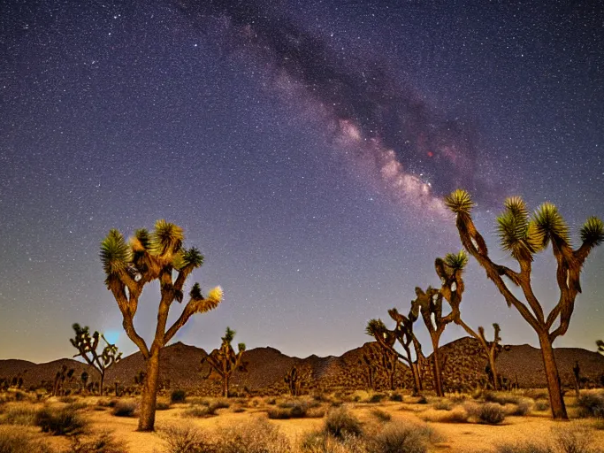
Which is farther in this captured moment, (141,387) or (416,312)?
(141,387)

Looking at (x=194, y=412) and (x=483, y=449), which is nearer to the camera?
(x=483, y=449)

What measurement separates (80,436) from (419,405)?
15.5m

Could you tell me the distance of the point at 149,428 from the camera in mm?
11568

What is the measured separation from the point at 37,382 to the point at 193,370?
26.4 m

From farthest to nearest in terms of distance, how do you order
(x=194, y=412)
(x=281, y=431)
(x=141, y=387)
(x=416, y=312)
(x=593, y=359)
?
1. (x=593, y=359)
2. (x=141, y=387)
3. (x=416, y=312)
4. (x=194, y=412)
5. (x=281, y=431)

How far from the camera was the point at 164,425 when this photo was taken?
11.8m

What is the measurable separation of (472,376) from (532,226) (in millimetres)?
47158

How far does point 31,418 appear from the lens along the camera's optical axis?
1259 cm

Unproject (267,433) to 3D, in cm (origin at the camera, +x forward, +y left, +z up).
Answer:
(757, 69, -411)

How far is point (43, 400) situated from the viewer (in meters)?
25.1

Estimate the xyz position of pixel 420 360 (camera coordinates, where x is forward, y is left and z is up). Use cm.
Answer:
(2867, -885, -1004)

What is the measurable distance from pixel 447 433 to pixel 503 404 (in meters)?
9.20

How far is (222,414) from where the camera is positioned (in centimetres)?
1897

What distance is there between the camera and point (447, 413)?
14731mm

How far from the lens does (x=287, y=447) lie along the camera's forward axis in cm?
695

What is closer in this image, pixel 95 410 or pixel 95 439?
pixel 95 439

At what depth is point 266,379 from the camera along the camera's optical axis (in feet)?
239

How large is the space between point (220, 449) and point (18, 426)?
835cm

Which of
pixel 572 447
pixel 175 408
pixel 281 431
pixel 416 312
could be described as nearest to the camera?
pixel 572 447

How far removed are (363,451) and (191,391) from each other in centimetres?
4963

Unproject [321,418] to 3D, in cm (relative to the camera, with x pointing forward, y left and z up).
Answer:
(1596, -81, -803)

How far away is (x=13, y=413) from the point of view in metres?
13.7
